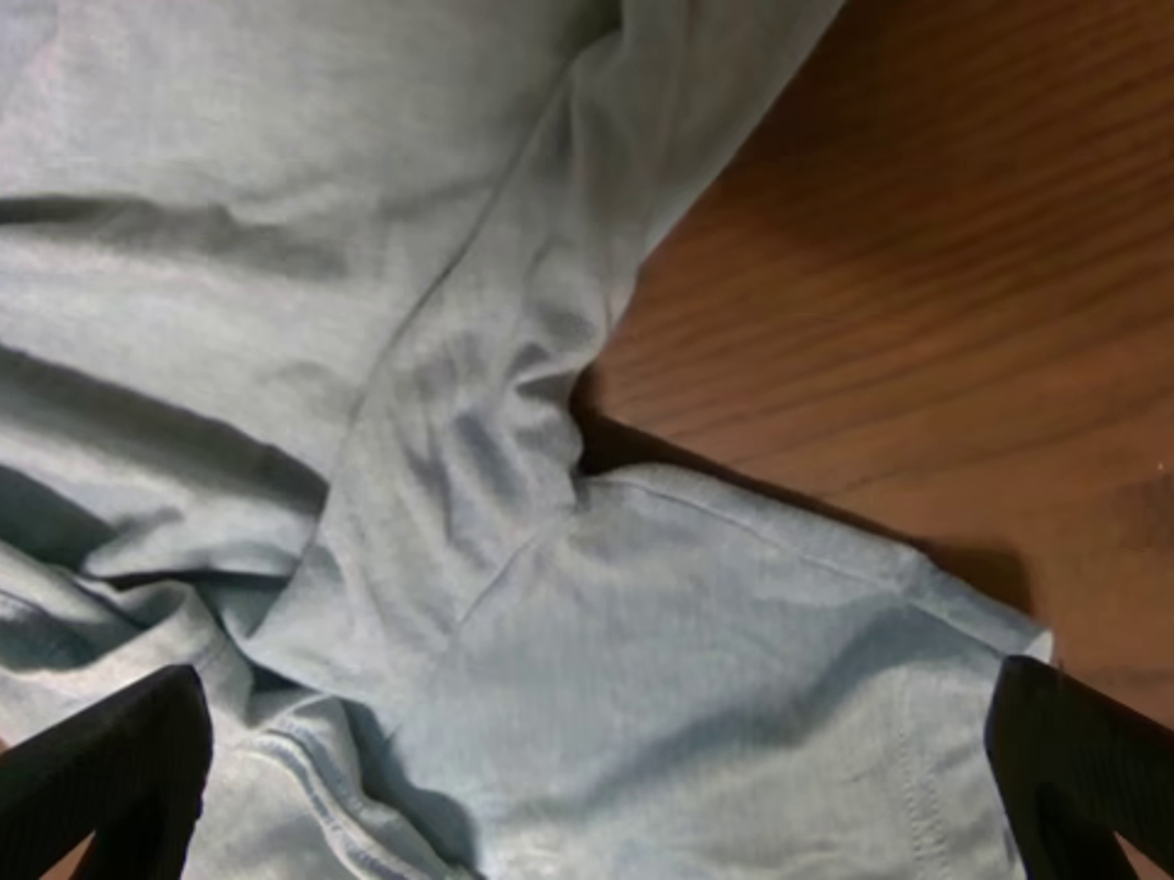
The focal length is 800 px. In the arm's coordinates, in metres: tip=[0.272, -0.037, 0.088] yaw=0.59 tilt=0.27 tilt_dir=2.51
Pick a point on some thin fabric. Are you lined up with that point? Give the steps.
Thin fabric: pixel (238, 235)
Spot straight below the gripper: (633, 508)
Gap right in the image ≈ -0.096 m
Gap up in the image ≈ 0.065 m
Image right, in the arm's axes = (cos(yaw), sin(yaw)) = (cos(0.59), sin(0.59)) = (0.831, 0.556)
Image up, in the arm's axes = (-sin(yaw), cos(yaw)) = (-0.556, 0.831)
Move = gap right × image right + gap up × image up = -0.096 × (0.831, 0.556) + 0.065 × (-0.556, 0.831) = (-0.116, 0.001) m
Target = tip + move = (0.272, -0.037) + (-0.116, 0.001) = (0.156, -0.036) m
Length of the move = √((-0.116)² + 0.001²) = 0.116 m
Lined up (within 0.02 m)? 0.116 ≥ 0.02, so no
